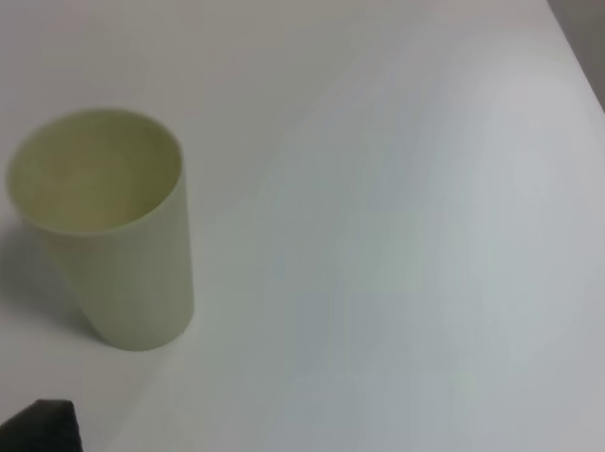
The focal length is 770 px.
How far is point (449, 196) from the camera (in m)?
0.476
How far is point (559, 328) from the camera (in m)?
0.422
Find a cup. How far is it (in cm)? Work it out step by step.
Location: (94, 182)
Edge pixels: (60, 119), (190, 318)
Span in the image = sqrt((190 - 60)**2 + (318 - 119)**2) = 238 px
True span ~ 11.5 cm
Distance from the camera = focal length * true span / span in the image = 770 * 11.5 / 238 = 37.2 cm
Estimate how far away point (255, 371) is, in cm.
38.7
